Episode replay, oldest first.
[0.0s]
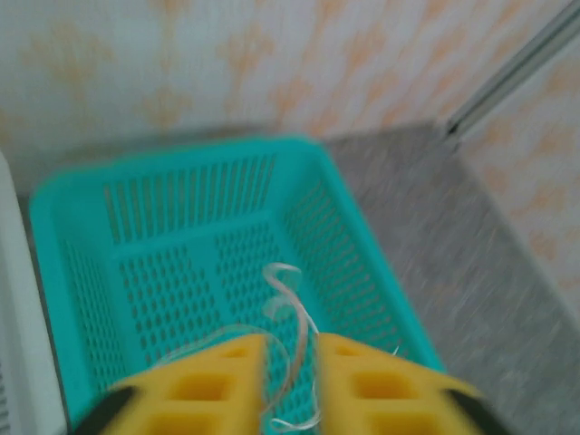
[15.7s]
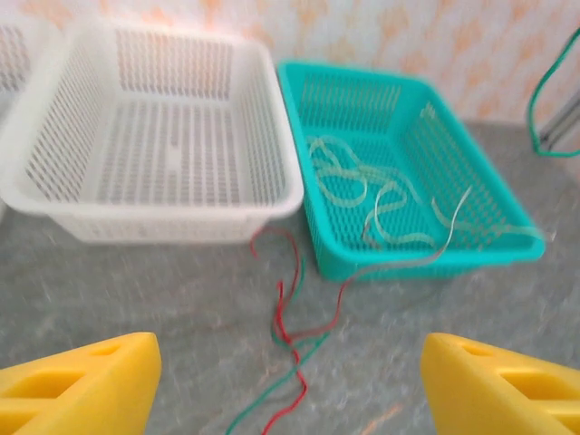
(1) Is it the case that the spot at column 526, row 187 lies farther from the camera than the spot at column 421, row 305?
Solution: yes
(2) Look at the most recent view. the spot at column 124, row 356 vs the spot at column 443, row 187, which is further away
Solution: I'd go with the spot at column 443, row 187.
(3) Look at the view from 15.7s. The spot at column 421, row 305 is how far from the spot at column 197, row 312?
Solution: Approximately 263 mm.
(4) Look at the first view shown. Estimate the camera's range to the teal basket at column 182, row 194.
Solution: I'd estimate 341 mm.
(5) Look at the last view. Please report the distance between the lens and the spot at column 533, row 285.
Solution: That's 489 mm.
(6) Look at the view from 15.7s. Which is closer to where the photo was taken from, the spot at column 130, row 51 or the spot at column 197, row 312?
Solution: The spot at column 197, row 312, it seems.
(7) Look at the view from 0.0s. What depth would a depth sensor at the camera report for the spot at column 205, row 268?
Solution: It's roughly 377 mm from the lens.
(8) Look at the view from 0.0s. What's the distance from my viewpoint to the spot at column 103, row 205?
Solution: The spot at column 103, row 205 sits about 303 mm away.
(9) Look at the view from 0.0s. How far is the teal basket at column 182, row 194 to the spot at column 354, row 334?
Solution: Around 220 mm.
